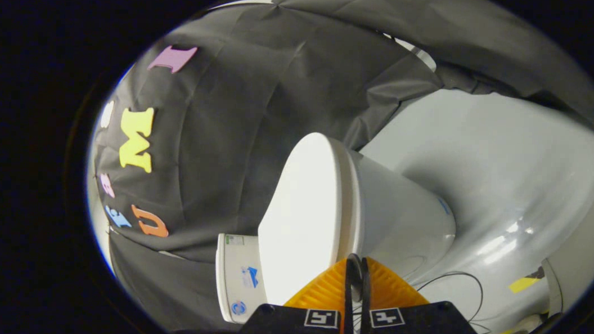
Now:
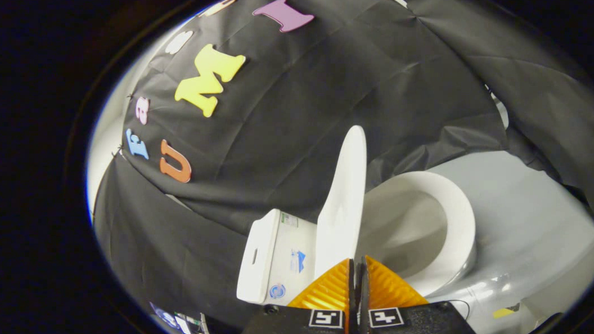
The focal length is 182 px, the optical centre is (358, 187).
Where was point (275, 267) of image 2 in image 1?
[229, 287]
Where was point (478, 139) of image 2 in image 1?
[407, 88]
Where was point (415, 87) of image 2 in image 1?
[313, 65]
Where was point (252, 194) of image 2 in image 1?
[222, 227]
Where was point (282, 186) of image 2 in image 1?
[242, 210]
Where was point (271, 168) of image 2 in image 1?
[223, 195]
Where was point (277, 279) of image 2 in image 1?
[234, 297]
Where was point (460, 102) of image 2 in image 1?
[366, 59]
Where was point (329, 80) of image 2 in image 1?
[230, 95]
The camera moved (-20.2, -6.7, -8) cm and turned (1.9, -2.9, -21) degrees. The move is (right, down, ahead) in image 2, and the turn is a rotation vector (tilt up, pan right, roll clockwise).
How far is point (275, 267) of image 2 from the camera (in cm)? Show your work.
In image 1: (229, 287)
Lens distortion: too large to triangulate
Estimated depth ≈ 41.7 cm
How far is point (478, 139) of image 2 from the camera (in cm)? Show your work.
In image 1: (407, 88)
Lens distortion: too large to triangulate
Estimated depth ≈ 73.9 cm
